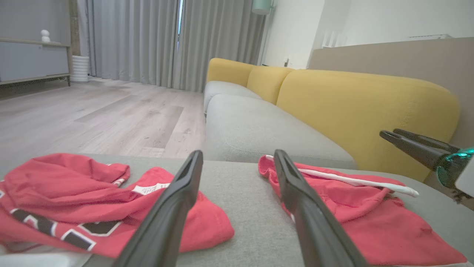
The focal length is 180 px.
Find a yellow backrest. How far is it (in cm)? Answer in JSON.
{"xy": [351, 104], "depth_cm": 83.9}
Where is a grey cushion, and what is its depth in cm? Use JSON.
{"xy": [250, 128], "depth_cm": 73.2}
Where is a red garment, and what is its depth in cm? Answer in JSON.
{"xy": [61, 194], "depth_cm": 18.2}
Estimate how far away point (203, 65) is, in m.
3.357
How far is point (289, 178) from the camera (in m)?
0.091
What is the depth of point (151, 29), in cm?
299.5
